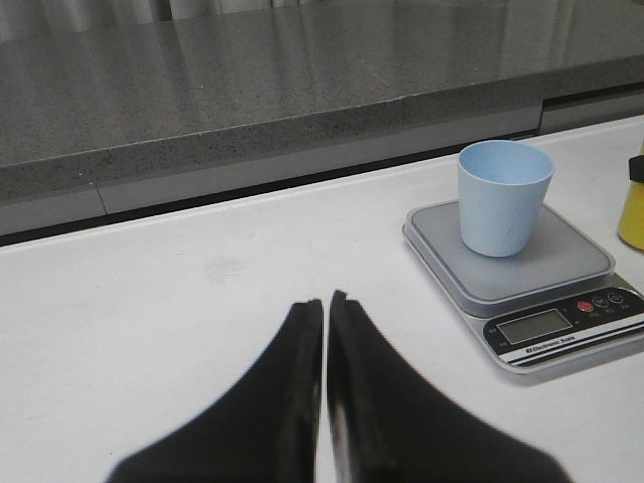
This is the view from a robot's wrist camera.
Work out how long the cup located at (488, 215) is. (in inches)
Answer:
4 inches
